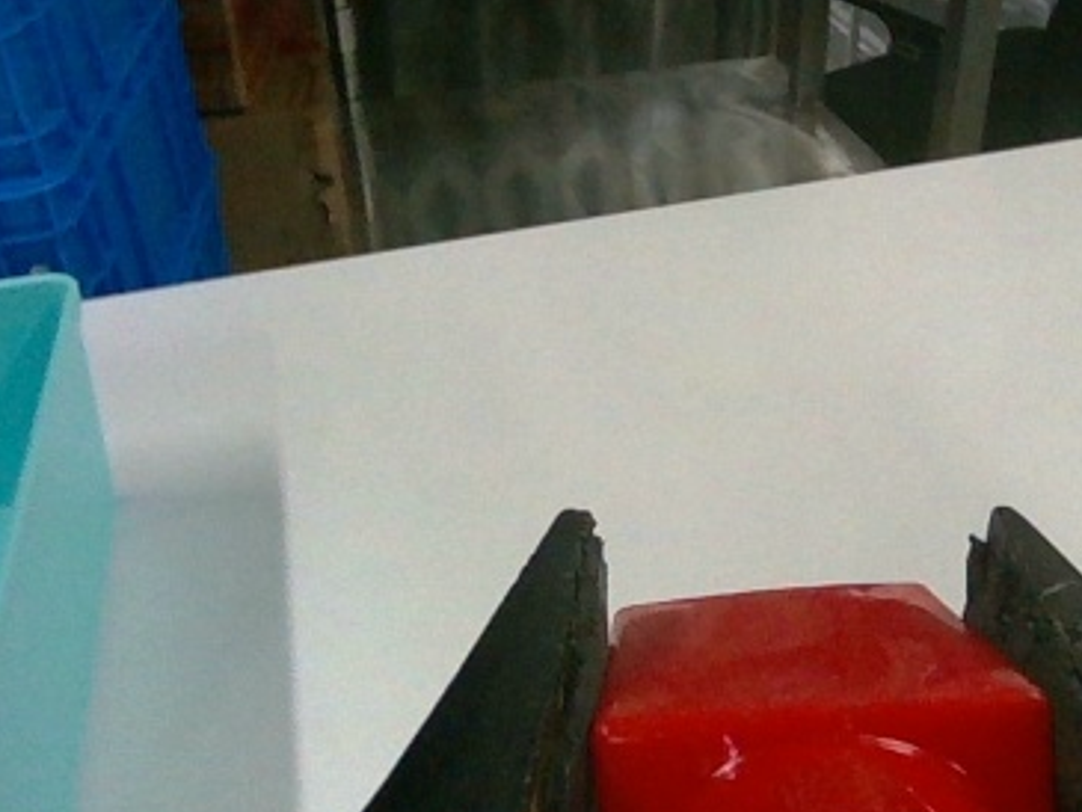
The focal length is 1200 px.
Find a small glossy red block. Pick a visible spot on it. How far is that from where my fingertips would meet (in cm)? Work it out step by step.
Where the fingertips would meet: at (779, 581), depth ≈ 10.1 cm
Small glossy red block: at (825, 763), depth ≈ 7.6 cm
Ahead = object depth - fingertip depth = 7.6 - 10.1 = -2.5 cm
Right of the fingertips ≈ 0.1 cm
Down from the fingertips ≈ 0.6 cm
Total distance = √(ahead² + right² + down²) = √((-2.5)² + 0.1² + 0.6²) = 2.6 cm
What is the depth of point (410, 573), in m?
0.471
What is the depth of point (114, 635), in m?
0.440
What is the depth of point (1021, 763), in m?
0.081
